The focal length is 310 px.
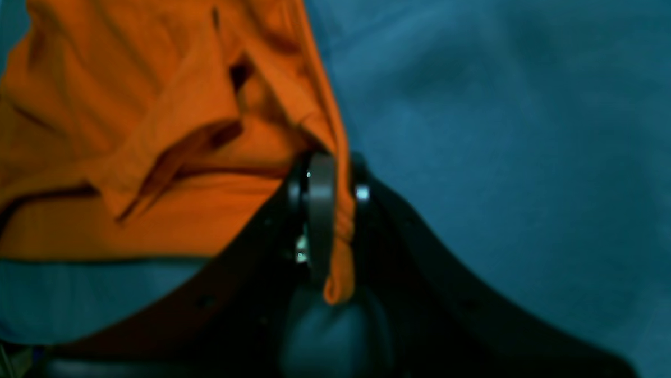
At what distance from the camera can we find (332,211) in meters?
0.09

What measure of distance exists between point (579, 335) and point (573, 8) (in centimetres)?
10.4

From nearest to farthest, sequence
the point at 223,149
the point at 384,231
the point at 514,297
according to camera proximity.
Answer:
the point at 384,231 < the point at 514,297 < the point at 223,149

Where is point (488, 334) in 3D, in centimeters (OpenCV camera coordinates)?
(2.5, 2.3, 4.9)

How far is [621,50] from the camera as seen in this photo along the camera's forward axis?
0.09m

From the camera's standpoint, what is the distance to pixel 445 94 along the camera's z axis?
11.7 centimetres

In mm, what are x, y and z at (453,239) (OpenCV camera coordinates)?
(45, 19, 116)

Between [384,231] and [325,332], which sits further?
[325,332]

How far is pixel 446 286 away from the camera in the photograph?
2.37 inches

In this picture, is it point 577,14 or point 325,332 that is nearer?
point 577,14

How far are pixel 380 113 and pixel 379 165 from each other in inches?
0.87

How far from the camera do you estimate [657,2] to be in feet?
0.28

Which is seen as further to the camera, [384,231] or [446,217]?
[446,217]

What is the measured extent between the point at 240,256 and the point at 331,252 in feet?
0.12

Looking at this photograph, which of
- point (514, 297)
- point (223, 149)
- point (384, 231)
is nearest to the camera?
point (384, 231)

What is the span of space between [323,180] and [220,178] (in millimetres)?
73

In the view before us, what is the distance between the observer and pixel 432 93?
11.9 centimetres

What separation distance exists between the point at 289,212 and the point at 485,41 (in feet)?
0.30

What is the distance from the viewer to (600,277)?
0.311 feet

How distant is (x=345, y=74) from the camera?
13.7cm

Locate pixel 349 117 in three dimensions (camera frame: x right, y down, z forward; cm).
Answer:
(0.6, -3.2, 13.7)

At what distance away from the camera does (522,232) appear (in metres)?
0.10

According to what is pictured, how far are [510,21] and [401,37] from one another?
1.53 inches
